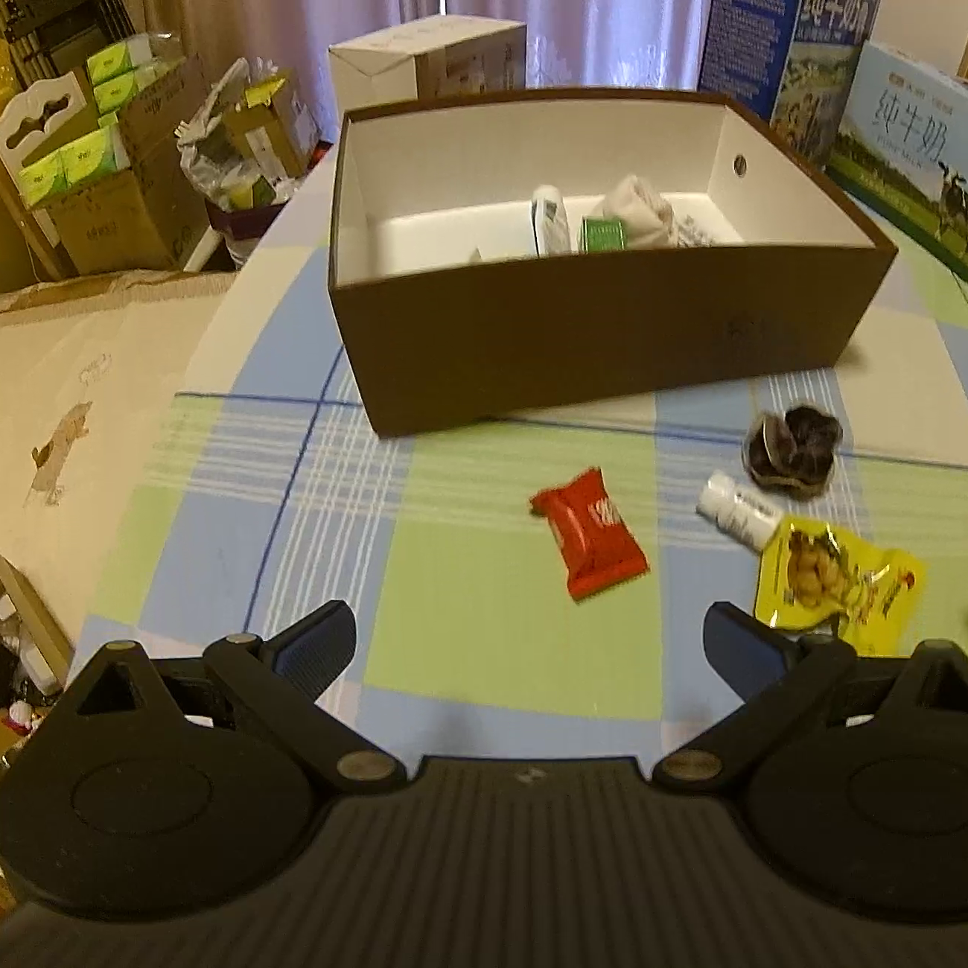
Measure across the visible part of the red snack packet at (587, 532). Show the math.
Real size ≈ 5.8 cm
Opposite edges: (566, 484), (611, 584)
Size in the image = √((611 - 566)² + (584 - 484)²) = 110 px
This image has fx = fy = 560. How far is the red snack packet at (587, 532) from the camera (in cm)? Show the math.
Depth = focal length · real size / size in the image = 560 · 5.8 / 110 = 29.5 cm
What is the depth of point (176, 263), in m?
0.903
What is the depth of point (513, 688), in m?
0.254
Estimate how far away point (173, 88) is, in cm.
75.2
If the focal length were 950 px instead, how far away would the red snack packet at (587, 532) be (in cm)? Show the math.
Depth = focal length · real size / size in the image = 950 · 5.8 / 110 = 50.1 cm
